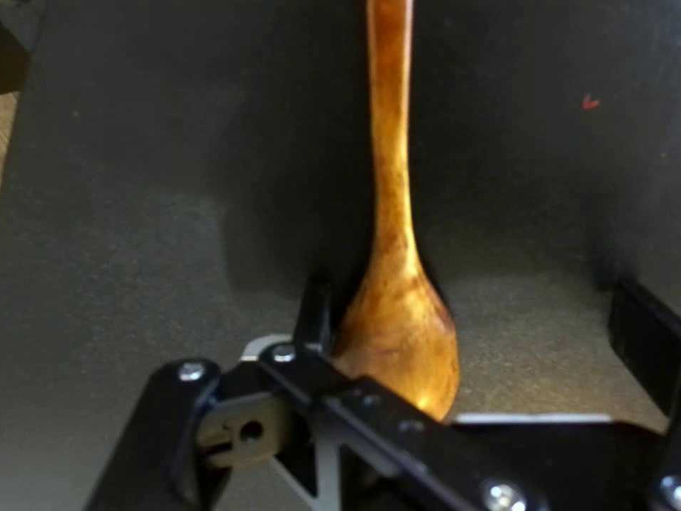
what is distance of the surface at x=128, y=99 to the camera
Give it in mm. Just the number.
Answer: 140
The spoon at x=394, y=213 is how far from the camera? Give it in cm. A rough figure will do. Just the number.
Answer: 14
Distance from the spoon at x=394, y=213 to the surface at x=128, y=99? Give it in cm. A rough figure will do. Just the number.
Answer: 8
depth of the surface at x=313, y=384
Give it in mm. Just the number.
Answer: 104
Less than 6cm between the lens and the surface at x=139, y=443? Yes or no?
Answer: no
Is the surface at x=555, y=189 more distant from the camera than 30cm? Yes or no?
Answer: no
